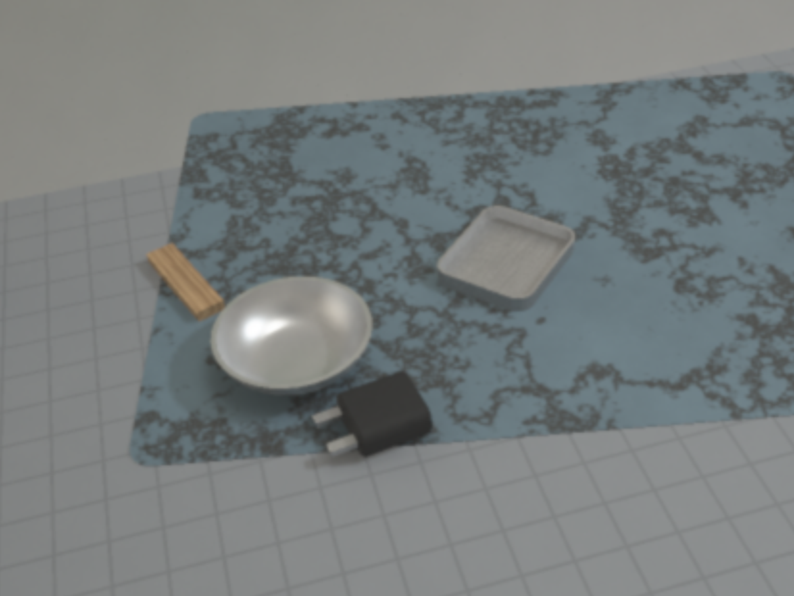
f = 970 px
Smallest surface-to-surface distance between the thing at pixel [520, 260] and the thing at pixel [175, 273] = 13.4 centimeters
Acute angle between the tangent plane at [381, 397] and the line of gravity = 90 degrees
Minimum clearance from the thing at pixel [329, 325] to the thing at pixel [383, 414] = 0.8 centimeters
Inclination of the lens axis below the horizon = 42 degrees
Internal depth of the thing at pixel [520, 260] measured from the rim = 0.9 centimeters
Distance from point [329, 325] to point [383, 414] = 9.2 centimeters
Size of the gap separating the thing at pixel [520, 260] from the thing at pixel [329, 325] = 6.2 centimeters
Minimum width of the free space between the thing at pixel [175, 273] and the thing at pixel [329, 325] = 2.8 centimeters
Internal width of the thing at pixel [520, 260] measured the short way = 6.2 centimeters
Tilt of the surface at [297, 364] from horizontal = 0 degrees
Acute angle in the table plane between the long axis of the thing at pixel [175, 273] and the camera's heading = 32 degrees
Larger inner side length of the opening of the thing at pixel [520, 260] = 7.4 centimeters
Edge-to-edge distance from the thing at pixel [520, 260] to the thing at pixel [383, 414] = 8.7 centimeters
